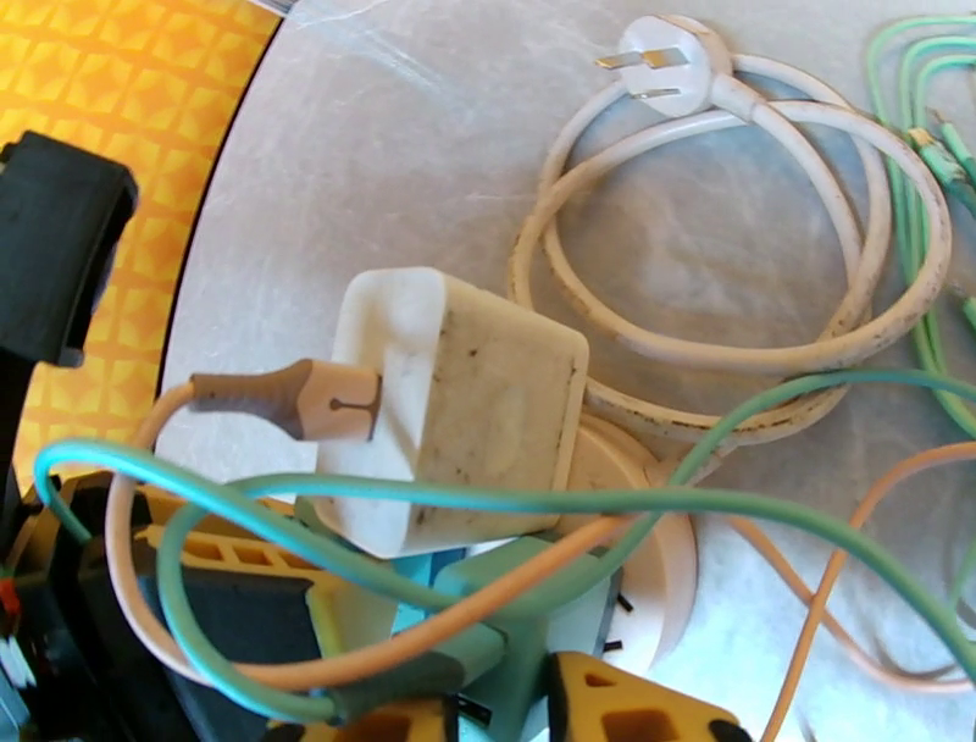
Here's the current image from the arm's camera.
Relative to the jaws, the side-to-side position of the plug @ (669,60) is 5 centimeters to the right.
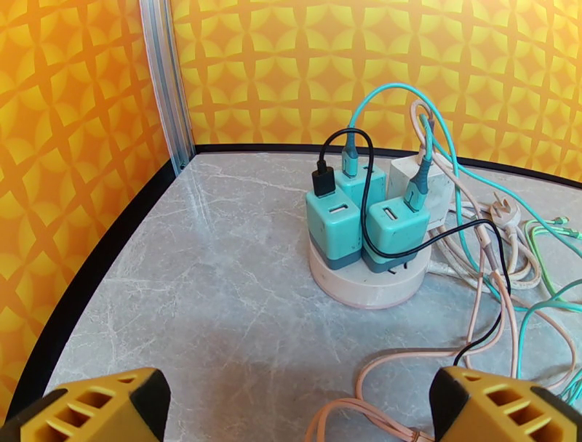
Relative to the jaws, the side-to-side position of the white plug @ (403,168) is 8 centimeters to the right.
